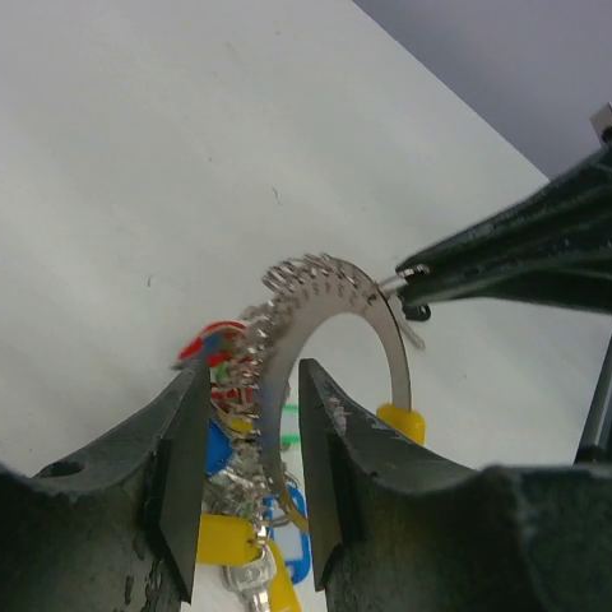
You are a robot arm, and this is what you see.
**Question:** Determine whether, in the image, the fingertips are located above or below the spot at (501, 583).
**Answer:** above

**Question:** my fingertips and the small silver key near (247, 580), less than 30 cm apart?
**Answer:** yes

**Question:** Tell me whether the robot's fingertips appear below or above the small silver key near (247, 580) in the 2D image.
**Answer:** above

